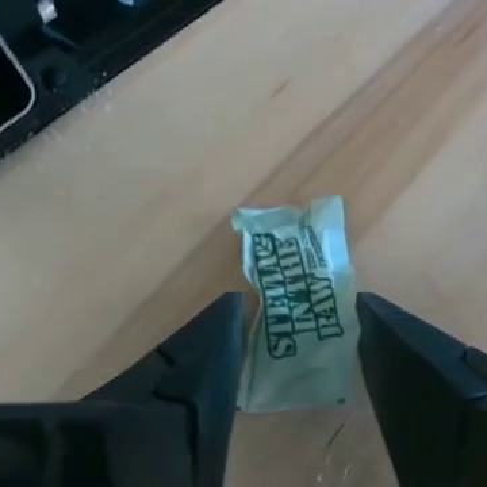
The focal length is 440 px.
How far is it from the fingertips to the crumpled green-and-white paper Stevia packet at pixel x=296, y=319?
0.6 cm
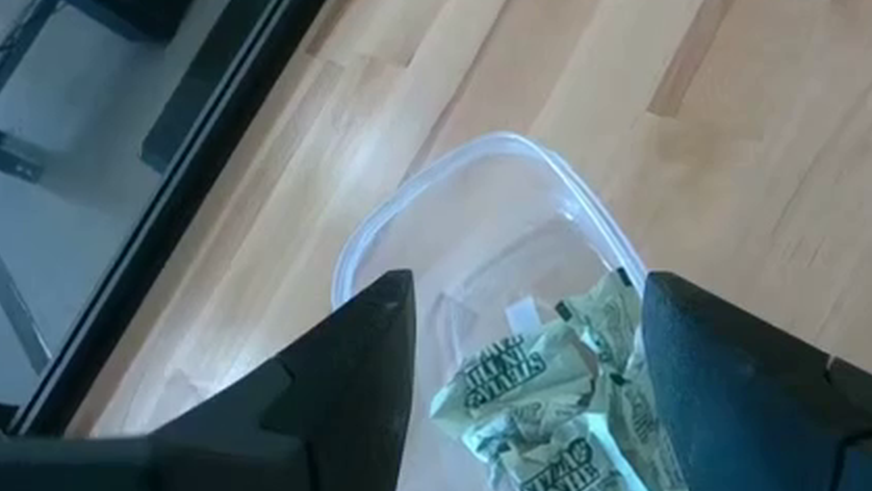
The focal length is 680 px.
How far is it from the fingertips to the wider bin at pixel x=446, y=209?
16.8 cm
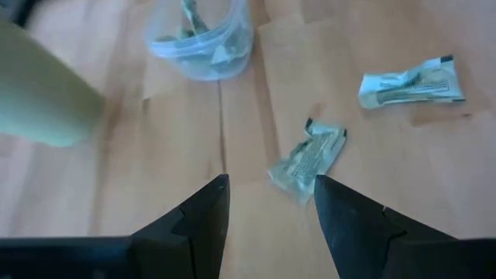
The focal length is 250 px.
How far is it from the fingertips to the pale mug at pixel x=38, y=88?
22.8 cm
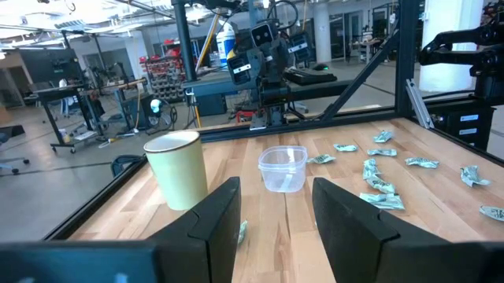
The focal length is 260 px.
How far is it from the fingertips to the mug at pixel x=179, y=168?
31.7 cm
